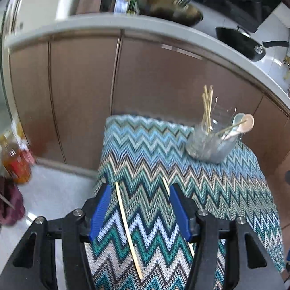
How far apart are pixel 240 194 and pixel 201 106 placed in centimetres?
32.3

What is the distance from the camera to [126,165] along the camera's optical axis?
30.9 centimetres

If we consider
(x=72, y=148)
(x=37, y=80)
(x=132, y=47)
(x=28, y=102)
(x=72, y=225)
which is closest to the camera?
(x=72, y=225)

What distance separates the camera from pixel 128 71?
38.2 cm

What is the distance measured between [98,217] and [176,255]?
20.0cm

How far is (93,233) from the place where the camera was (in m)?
0.07

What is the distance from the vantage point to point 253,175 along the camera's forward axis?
14.68 inches

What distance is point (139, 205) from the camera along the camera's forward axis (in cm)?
24.7

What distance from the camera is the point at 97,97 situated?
443 millimetres

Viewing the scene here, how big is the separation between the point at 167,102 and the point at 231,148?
25.6cm

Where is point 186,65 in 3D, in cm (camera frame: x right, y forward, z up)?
(12.8, 35.8, 24.6)

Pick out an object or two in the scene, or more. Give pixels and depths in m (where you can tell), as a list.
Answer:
- zigzag-patterned cloth (220, 185): 0.323 m
- oil bottle (16, 161)
- clear utensil holder (210, 143)

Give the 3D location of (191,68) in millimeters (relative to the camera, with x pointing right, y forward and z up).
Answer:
(148, 361, 240)

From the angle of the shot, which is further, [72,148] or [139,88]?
[72,148]

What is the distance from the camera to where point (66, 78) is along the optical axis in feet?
1.27

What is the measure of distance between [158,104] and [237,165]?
1.169 feet

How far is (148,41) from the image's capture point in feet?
1.03

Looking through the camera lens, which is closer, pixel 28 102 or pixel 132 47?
pixel 132 47
